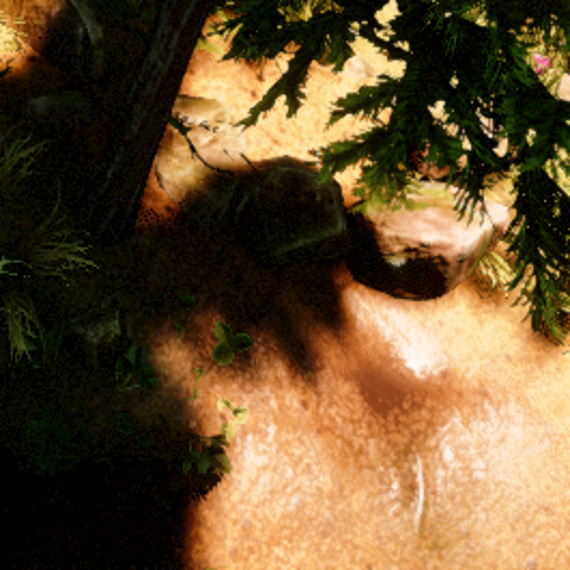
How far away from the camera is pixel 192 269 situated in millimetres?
2106

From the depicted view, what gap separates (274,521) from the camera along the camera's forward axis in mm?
2017

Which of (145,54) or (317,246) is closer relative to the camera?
(145,54)

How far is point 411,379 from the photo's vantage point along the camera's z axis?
2516 millimetres

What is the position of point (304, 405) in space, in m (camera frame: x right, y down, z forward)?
(0.04, 0.37, 2.22)

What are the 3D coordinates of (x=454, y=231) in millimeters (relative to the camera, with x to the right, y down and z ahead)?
(578, -200, 2532)

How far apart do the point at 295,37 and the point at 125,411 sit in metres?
1.24

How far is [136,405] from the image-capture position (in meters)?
1.89

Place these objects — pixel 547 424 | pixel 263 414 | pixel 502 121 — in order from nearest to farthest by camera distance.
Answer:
pixel 502 121, pixel 263 414, pixel 547 424

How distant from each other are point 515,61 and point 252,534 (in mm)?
1544

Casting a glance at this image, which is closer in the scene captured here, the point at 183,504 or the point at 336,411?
the point at 183,504

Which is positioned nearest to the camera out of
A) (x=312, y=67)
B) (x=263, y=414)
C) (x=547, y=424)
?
(x=263, y=414)

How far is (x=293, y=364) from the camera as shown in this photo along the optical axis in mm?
2242

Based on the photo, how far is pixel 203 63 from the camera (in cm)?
262

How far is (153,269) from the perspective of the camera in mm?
2000

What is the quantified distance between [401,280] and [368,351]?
0.29m

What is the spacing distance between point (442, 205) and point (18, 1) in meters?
1.69

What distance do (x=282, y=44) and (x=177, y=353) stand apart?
1.19 meters

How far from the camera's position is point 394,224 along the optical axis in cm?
247

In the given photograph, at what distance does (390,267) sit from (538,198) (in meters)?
1.41

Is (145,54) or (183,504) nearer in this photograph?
(145,54)

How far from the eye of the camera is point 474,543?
2362mm

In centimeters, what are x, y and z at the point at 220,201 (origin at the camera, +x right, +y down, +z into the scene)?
(-22, -28, 219)
